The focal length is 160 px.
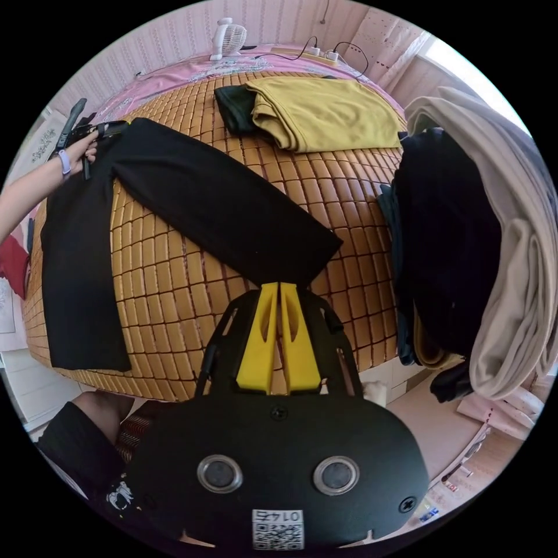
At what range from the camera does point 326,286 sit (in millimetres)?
222

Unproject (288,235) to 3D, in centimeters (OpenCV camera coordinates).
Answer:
(1.0, -6.7, 21.9)

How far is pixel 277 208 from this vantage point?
8.66 inches

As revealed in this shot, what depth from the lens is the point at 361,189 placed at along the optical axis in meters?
0.237

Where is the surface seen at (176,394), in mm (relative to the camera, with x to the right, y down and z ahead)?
(-170, 182, 199)

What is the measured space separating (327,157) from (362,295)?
25.0 centimetres

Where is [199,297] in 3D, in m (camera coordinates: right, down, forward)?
(-0.114, 0.019, 0.210)

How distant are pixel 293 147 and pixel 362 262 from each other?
0.711 ft

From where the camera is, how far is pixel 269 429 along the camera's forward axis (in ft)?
0.127

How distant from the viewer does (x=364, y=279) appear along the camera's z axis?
22.6cm

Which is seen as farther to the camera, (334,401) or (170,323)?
(170,323)

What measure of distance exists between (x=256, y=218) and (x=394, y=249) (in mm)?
221

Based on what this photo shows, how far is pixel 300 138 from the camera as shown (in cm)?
20.2

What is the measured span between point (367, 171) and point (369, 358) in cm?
33.7

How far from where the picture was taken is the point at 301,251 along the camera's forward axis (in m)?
0.220

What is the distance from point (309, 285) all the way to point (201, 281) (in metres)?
0.150

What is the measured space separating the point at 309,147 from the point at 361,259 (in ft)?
0.678

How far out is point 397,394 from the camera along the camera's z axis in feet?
2.959

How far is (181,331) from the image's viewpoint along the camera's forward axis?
20.6 centimetres

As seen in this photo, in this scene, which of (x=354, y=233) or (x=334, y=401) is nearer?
(x=334, y=401)

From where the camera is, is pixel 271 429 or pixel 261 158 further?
pixel 261 158
